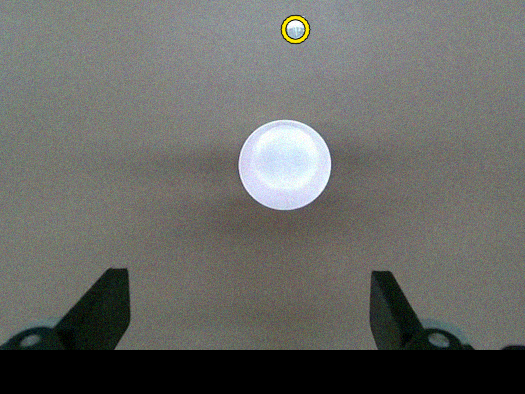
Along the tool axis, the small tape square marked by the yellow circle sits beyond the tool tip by three hundred ninety-nine millimetres.
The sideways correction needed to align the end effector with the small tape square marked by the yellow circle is thirty-four millimetres right.
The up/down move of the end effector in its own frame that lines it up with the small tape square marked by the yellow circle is one hundred fifty-five millimetres up.
